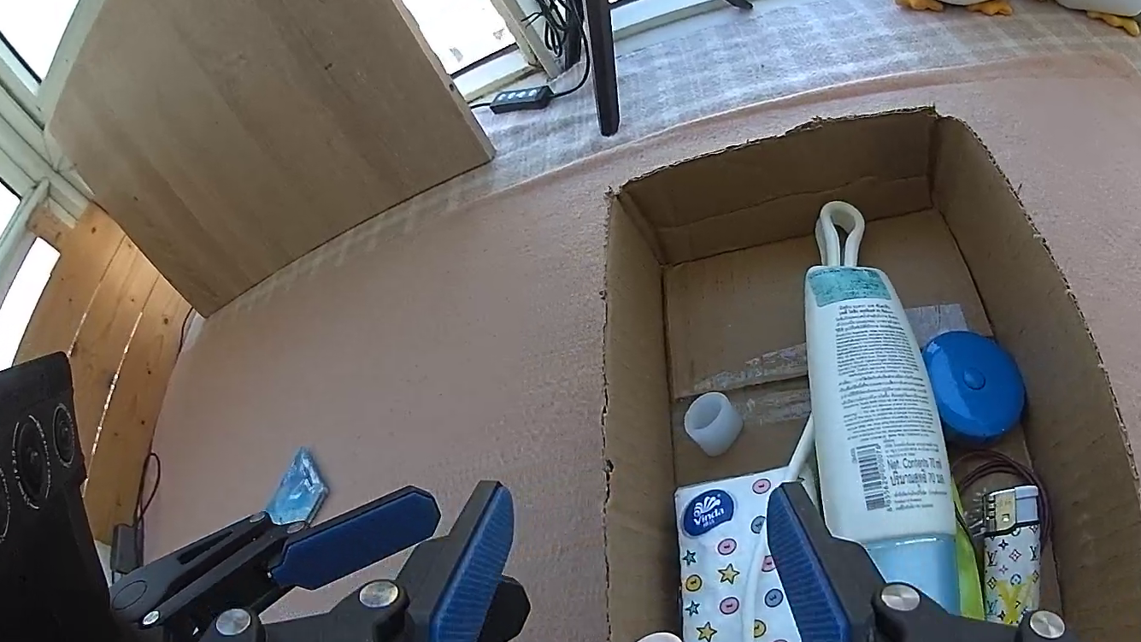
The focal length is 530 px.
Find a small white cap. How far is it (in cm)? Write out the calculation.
Location: (713, 421)
Edges: (693, 442), (733, 402)
Apparent size = sqrt((733 - 693)^2 + (442 - 402)^2) = 57 px
Actual size: about 2.2 cm
Depth = focal length * actual size / apparent size = 530 * 2.2 / 57 = 20.5 cm
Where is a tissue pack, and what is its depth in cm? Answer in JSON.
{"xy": [730, 567], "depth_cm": 16.9}
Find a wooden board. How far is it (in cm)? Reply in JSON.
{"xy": [251, 54], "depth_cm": 31.0}
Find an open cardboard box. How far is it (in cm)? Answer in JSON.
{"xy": [627, 362], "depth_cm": 21.0}
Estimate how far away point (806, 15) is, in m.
0.365
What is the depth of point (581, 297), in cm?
30.1
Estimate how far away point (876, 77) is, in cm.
29.9
